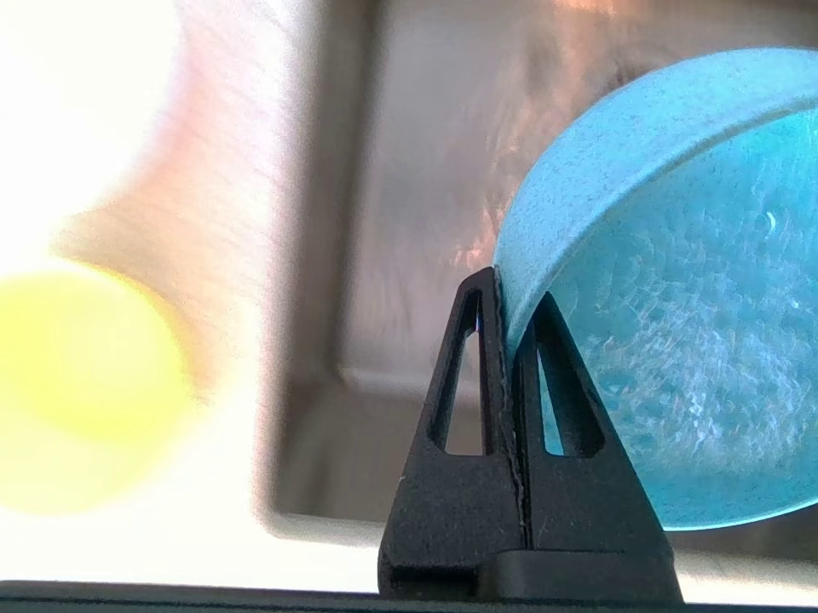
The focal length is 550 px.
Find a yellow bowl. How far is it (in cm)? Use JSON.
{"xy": [43, 383], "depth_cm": 27.9}
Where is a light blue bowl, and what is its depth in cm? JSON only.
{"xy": [741, 299], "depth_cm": 16.1}
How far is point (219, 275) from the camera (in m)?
0.271
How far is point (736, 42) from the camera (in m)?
0.463
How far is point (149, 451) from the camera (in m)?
0.289
